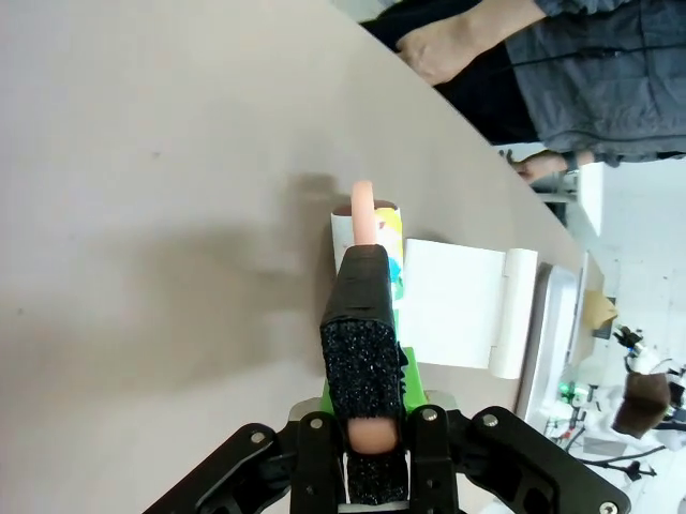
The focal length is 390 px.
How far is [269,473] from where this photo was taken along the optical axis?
0.318ft

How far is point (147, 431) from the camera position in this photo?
0.17 m

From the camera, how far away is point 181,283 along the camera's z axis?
183mm

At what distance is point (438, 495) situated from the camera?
7.6 centimetres

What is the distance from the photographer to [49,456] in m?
0.13

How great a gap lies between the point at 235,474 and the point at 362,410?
0.126 feet

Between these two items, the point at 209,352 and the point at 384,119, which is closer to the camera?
the point at 209,352

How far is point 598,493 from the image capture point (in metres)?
0.07

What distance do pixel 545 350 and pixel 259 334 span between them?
2.433ft

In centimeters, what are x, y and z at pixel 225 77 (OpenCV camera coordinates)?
(-6.7, -10.8, 18.2)

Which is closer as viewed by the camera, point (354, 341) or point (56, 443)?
point (354, 341)

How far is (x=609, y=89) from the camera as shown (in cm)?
40.2

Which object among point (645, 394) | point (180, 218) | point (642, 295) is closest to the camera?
point (180, 218)

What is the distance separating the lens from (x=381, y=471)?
4.05 inches

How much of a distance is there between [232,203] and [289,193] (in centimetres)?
4.0

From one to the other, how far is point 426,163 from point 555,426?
207.4cm

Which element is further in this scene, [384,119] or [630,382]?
[630,382]

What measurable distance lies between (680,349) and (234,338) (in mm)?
4011

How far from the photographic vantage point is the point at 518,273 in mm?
296

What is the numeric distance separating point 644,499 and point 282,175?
4.11 meters

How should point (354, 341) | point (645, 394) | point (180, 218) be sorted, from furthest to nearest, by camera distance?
1. point (645, 394)
2. point (180, 218)
3. point (354, 341)

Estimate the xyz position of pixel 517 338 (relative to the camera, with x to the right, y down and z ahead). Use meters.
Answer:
(0.138, 0.051, 0.297)

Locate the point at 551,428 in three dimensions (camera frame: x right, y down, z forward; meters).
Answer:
(1.122, 0.843, 1.848)
